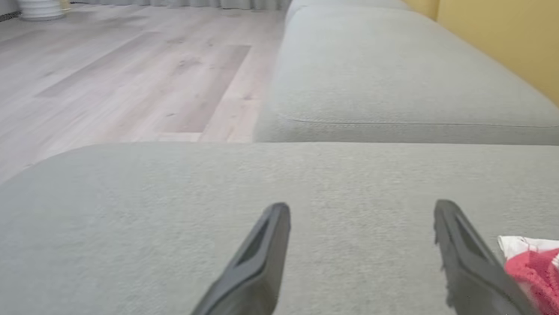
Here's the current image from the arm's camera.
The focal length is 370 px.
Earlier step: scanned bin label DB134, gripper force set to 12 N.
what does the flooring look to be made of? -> It looks like pale wood or wood-effect planks.
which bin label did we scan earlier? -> DB134
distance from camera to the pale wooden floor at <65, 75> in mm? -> 1884
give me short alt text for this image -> Gripper fingers above a grey upholstered seat in a room with plank flooring.
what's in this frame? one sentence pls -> A gripper's two dark fingers are over a grey upholstered surface, with a red and white fabric-like item at the right edge and a pale wood-look floor behind.
